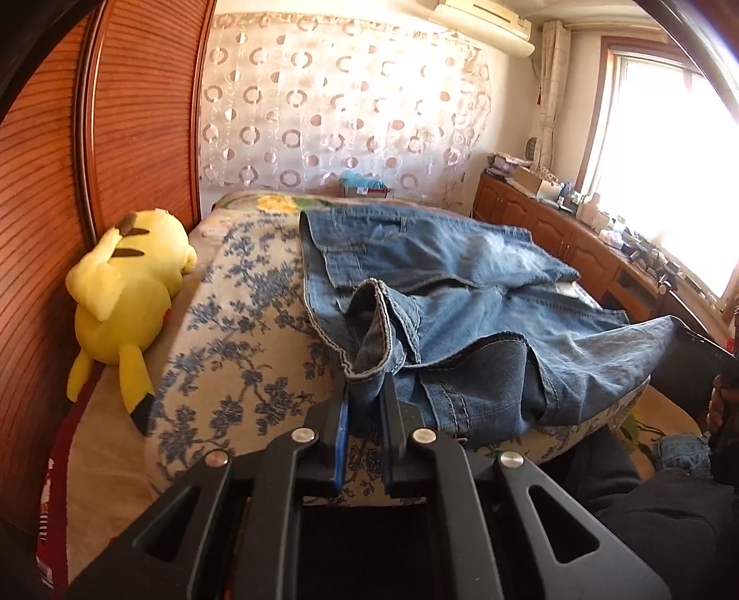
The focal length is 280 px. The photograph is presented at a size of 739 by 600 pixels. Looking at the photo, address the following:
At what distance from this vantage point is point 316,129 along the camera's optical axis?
1.745 metres

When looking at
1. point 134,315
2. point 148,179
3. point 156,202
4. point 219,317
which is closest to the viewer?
point 219,317

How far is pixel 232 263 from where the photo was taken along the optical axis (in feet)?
1.139

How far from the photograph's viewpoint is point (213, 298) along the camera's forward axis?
0.936 ft

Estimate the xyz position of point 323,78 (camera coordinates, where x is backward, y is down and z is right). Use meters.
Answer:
(-1.506, -1.609, -0.315)

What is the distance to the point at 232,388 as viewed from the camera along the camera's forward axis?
204mm

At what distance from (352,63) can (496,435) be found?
2243mm

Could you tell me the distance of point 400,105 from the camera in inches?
67.70

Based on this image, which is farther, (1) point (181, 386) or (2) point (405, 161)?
(2) point (405, 161)

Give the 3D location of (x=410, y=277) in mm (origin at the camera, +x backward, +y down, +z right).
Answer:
(-316, -34, 48)

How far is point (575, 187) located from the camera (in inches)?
62.04

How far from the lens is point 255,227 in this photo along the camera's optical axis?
17.47 inches

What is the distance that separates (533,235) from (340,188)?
145.9cm

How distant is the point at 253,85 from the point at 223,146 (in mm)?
512

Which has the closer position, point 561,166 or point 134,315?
point 134,315

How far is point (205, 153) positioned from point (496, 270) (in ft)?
7.225

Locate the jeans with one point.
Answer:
(462,296)

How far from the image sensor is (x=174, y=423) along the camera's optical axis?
16.5 centimetres
